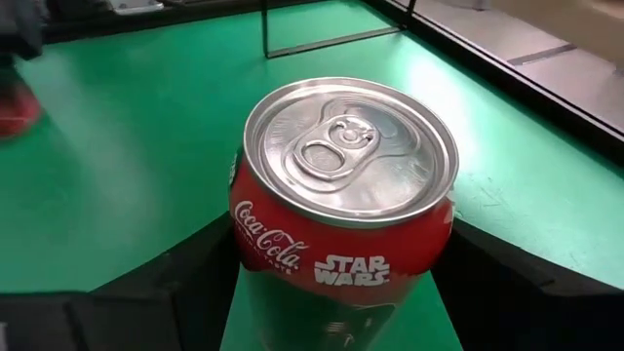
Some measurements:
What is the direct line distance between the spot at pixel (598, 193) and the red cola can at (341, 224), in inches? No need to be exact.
Roughly 11 in
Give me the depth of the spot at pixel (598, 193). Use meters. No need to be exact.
Roughly 0.24 m
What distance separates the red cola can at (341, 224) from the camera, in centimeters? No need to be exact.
Roughly 7 cm
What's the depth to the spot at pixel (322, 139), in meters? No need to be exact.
Roughly 0.08 m
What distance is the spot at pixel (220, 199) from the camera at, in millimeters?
Roughly 215 mm
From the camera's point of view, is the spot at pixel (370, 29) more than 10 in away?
Yes
